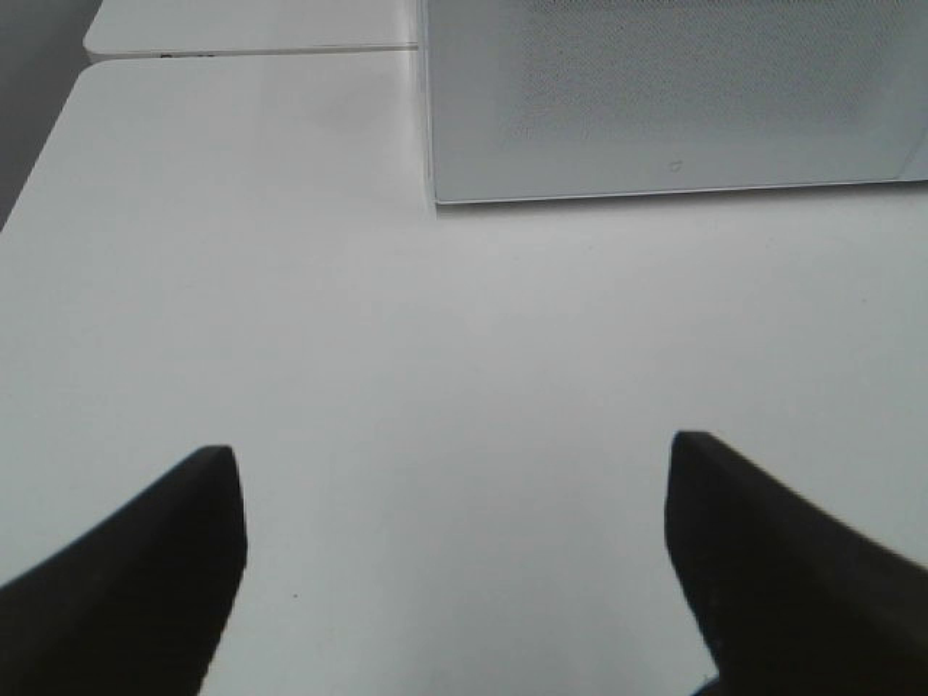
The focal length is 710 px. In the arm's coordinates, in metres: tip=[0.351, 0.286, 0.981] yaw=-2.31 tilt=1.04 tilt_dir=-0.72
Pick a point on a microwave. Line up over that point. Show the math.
Microwave: at (667, 94)
Going straight down, the gripper lands: below the picture
Offset right in the picture ≈ 0.134 m
Offset up in the picture ≈ 0.358 m
Picture right, in the arm's axes = (cos(yaw), sin(yaw)) = (cos(-2.31), sin(-2.31)) = (-0.674, -0.739)
Picture up, in the arm's axes = (-sin(yaw), cos(yaw)) = (0.739, -0.674)
Move = offset right × picture right + offset up × picture up = 0.134 × (-0.674, -0.739) + 0.358 × (0.739, -0.674) = (0.174, -0.340) m
Goal = tip + move = (0.351, 0.286) + (0.174, -0.340) = (0.525, -0.054) m
Distance to move = √(0.174² + (-0.340)²) = 0.382 m
Already lined up (within 0.02 m)? 0.382 ≥ 0.02, so no
